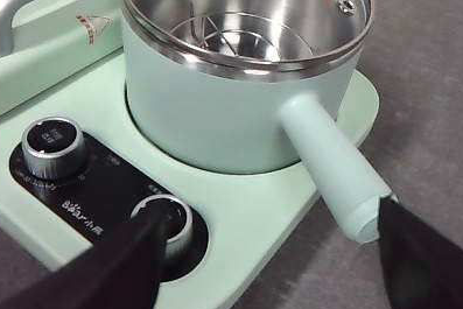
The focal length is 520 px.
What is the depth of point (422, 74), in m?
0.54
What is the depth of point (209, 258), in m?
0.29
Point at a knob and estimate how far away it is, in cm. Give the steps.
Location: (54, 145)
Edges: (46, 118), (61, 178)
Apparent size = sqrt((61 - 46)^2 + (178 - 118)^2) = 62 px
Real size: about 3.8 cm
Distance from the camera = focal length * real size / apparent size = 520 * 3.8 / 62 = 31.9 cm
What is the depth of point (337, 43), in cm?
34.2
